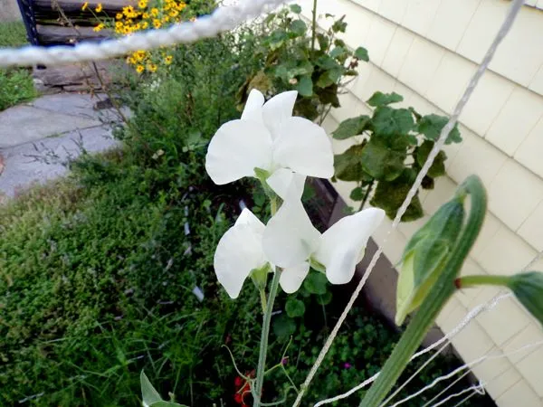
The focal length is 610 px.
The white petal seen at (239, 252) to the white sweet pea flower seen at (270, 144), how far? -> 4.0 cm
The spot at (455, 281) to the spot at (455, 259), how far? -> 0.6 cm
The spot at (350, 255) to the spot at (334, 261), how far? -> 0.6 cm
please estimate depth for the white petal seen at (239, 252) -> 20.7 cm
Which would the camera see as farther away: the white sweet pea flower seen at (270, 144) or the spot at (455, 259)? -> the white sweet pea flower seen at (270, 144)
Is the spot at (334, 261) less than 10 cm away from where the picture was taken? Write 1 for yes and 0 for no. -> 0
